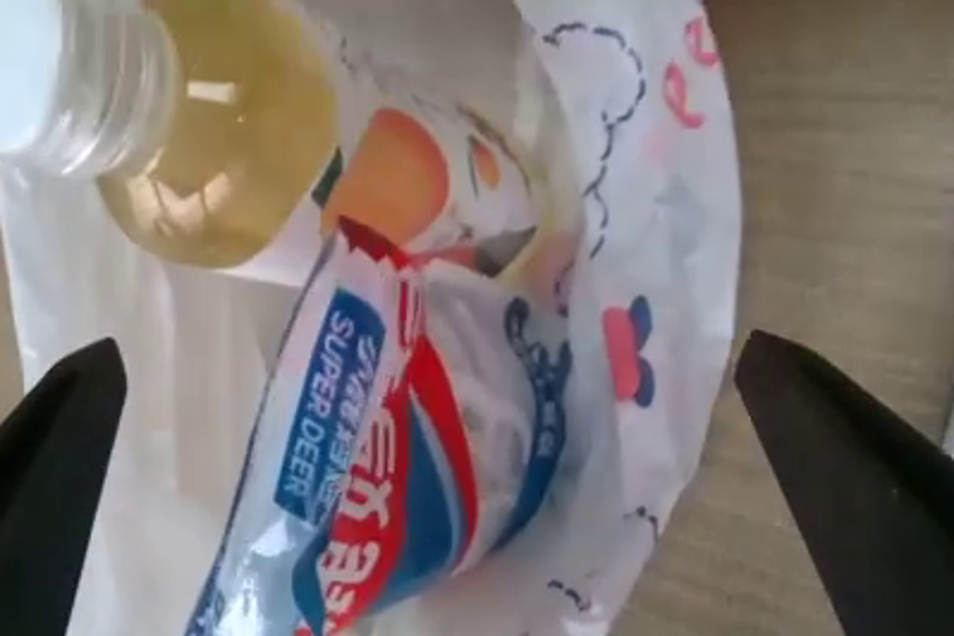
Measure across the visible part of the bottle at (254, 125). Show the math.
True span ≈ 6.3 cm
Edges: (173, 262), (317, 20)
Span in the image = √((317 - 173)² + (262 - 20)²) = 282 px
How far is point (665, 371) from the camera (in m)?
0.208
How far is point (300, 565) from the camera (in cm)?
14.6
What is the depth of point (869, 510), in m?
0.092
